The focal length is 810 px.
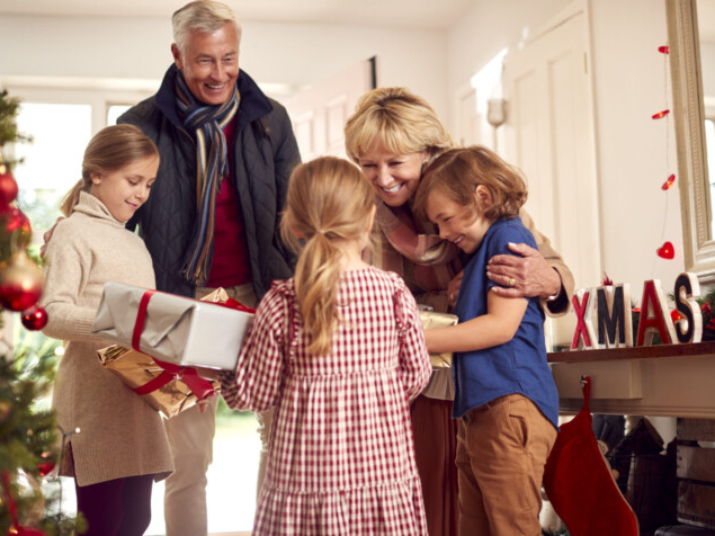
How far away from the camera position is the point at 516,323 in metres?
1.48

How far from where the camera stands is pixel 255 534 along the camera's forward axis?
128 cm

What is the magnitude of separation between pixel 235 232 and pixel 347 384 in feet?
2.67

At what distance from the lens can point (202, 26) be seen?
1919mm

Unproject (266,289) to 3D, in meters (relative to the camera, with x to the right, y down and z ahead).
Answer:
(-0.22, 0.05, 1.94)

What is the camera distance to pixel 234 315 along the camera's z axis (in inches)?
50.4

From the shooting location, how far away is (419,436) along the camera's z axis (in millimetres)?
1728

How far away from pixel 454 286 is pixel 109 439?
0.76 metres

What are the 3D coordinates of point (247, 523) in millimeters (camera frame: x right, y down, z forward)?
(-556, 1286, 4082)

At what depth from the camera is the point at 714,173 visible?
2630mm

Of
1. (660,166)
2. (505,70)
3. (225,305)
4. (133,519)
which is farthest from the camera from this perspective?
(505,70)

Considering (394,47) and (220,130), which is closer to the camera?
(220,130)

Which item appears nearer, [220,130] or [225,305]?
[225,305]

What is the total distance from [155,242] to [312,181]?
730 mm

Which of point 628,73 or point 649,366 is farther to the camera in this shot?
point 628,73

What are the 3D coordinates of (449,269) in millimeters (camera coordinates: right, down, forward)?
(197, 4, 1718)

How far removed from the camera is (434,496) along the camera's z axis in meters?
1.70

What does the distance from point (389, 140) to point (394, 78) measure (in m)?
3.73

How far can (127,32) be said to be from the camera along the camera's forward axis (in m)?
4.95

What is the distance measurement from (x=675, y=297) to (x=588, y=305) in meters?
0.31

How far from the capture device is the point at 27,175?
16.8 ft

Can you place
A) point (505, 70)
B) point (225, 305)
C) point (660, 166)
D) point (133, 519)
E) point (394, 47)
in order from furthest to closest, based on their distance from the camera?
point (394, 47)
point (505, 70)
point (660, 166)
point (133, 519)
point (225, 305)

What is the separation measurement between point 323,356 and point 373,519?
26 centimetres
